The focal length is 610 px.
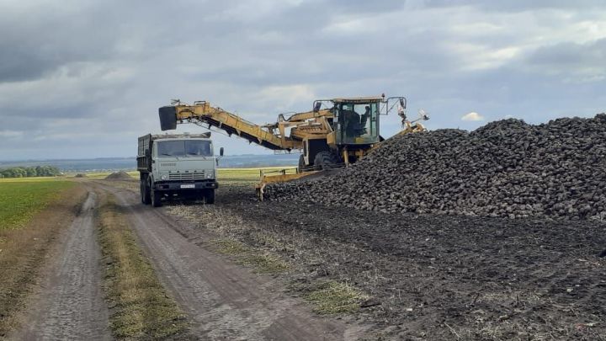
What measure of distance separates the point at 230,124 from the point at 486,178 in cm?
1596

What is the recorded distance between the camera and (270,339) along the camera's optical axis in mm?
6691

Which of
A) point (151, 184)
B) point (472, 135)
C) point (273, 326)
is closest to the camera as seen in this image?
point (273, 326)

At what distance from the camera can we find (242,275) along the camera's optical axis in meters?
10.4

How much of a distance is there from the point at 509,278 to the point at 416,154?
541 inches

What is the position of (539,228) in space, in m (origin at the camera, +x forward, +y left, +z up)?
(13.12, -5.09, -1.25)

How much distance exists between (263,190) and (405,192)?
788 centimetres

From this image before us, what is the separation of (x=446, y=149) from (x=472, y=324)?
15409 millimetres

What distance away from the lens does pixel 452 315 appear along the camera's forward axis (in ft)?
23.0

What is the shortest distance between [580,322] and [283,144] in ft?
83.2

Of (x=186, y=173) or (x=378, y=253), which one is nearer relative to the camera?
(x=378, y=253)

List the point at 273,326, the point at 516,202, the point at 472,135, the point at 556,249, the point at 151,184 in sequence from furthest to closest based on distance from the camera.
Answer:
1. the point at 151,184
2. the point at 472,135
3. the point at 516,202
4. the point at 556,249
5. the point at 273,326

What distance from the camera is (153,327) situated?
727cm

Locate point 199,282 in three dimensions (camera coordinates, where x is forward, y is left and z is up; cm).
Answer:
(999, 169, -183)

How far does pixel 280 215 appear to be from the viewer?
1908cm

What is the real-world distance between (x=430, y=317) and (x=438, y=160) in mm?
14127

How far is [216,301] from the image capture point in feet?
28.4

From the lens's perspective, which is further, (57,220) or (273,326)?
(57,220)

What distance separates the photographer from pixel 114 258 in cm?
1246

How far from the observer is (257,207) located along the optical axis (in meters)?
22.7

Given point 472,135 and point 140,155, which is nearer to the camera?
point 472,135

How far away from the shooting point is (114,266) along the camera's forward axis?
11508 millimetres

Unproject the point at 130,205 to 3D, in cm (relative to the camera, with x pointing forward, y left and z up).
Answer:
(2962, 835, -167)
